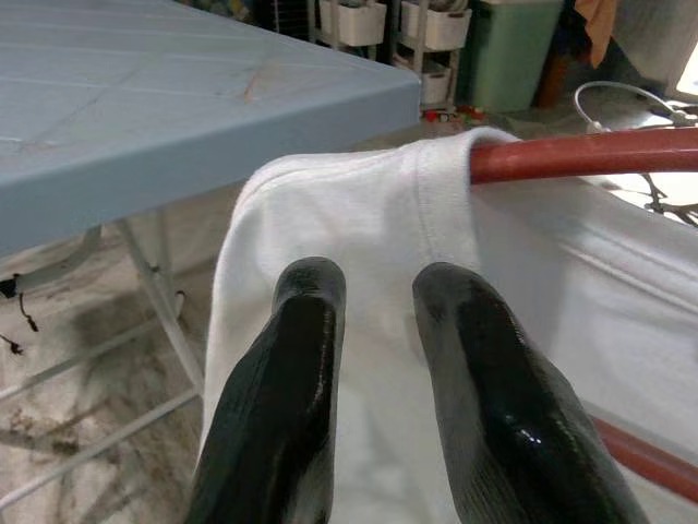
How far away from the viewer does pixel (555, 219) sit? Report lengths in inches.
Approx. 4.5 in
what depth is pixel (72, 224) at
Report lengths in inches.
Approx. 10.3 in
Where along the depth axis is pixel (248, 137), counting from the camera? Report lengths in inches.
Approx. 12.3 in
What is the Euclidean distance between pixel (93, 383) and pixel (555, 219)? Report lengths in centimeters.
Approx. 110.6 cm
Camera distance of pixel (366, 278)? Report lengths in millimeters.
Approx. 126 mm
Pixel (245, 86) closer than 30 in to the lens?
Yes
